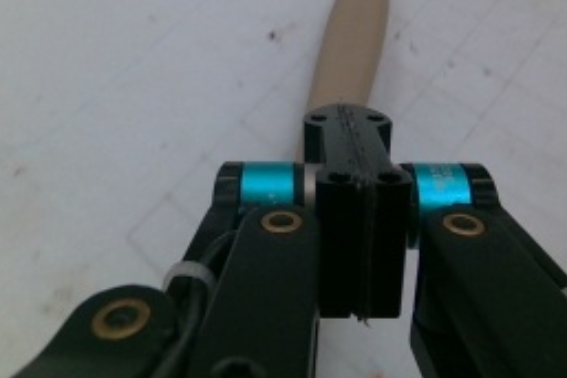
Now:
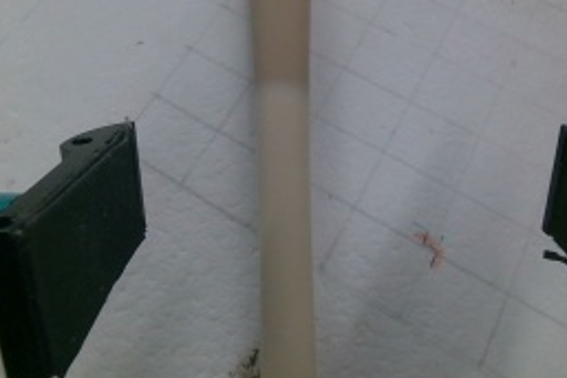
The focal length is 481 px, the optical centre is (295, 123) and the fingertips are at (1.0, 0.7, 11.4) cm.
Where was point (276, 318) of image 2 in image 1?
out of view
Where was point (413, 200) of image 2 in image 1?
[375, 338]
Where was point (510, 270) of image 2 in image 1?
out of view
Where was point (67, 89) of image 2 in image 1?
[97, 178]
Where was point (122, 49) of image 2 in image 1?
[149, 149]
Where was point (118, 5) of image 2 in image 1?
[153, 108]
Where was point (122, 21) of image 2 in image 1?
[154, 122]
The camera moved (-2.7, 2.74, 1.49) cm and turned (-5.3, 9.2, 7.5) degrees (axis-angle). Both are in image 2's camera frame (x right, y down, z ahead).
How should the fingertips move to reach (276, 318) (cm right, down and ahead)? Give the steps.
In image 1: out of view, so can't triangulate
Depth by eye ≈ 12.3 cm
Right of the camera = (x - centre x) · depth / focal length = (276 - 295) · 12.3 / 481 = -0.5 cm
Down from the camera = (y - centre y) · depth / focal length = (318 - 123) · 12.3 / 481 = 5.0 cm
From the fingertips = (right, down, depth) - fingertips = (-0.5, 5.0, 12.3) - (1.0, 0.7, 11.4) = (-1.5, 4.3, 0.9) cm
Between the fingers? no
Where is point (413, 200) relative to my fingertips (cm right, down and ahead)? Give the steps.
In image 1: (375, 338)
Lens distortion: small
With the camera's turn undone = (375, 338) rotated by (5.3, -9.2, -7.5) degrees = (319, 277)
Shift in x = 319 - 413 = -94 px
Pixels from centre = 319 - 295 = 24 px
Depth = (focal length · move right - pixels from centre · move ahead) / shift = (481 · (-2.7) - 24 · 1.49) / (-94) = (-1298.7 - 35.76) / (-94) = -1334.46 / (-94) = 14.2 cm
Right of the camera = (x - centre x) · depth / focal length = (413 - 295) · 14.2 / 481 = 3.5 cm
Down from the camera = (y - centre y) · depth / focal length = (200 - 123) · 14.2 / 481 = 2.3 cm
From the fingertips = (right, down, depth) - fingertips = (3.5, 2.3, 14.2) - (1.0, 0.7, 11.4) = (2.5, 1.6, 2.8) cm
Between the fingers? no
